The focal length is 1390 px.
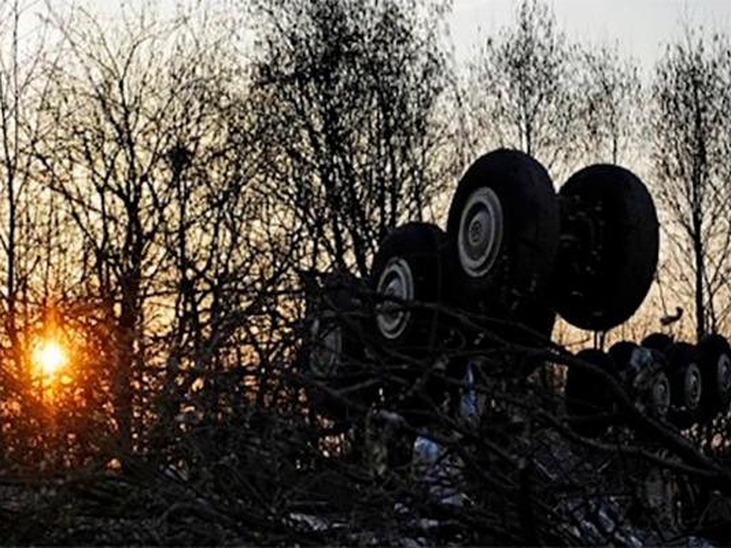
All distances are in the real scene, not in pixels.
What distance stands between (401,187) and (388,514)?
60.0 ft

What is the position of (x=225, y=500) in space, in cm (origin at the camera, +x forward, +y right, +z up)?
(386, -39, -63)

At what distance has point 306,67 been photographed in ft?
71.4

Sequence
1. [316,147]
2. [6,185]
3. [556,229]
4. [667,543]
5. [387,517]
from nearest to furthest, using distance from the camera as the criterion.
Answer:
1. [387,517]
2. [667,543]
3. [556,229]
4. [6,185]
5. [316,147]

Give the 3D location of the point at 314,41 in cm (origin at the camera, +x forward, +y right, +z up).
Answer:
(2204, -81, 369)

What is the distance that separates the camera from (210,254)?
6760 mm

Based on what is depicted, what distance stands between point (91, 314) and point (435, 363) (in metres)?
1.24

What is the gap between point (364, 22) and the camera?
72.9 ft

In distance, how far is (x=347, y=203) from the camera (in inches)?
838

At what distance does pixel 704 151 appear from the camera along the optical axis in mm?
23536

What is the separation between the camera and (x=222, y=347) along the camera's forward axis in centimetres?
409

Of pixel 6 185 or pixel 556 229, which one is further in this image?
pixel 6 185

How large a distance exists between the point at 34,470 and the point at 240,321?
2.46 feet

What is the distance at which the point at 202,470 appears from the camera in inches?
152

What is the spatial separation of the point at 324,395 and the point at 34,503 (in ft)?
3.09

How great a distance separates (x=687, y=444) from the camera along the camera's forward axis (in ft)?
12.5

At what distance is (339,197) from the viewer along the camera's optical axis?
20.7 m

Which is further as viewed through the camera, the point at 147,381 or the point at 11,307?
the point at 11,307

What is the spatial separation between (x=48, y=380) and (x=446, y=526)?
1.26 metres

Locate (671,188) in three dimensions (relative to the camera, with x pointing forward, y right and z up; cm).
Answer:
(2386, 523, 147)

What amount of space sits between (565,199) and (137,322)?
303cm

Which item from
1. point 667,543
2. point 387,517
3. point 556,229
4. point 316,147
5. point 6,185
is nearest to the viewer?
point 387,517

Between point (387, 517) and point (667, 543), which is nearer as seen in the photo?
point (387, 517)
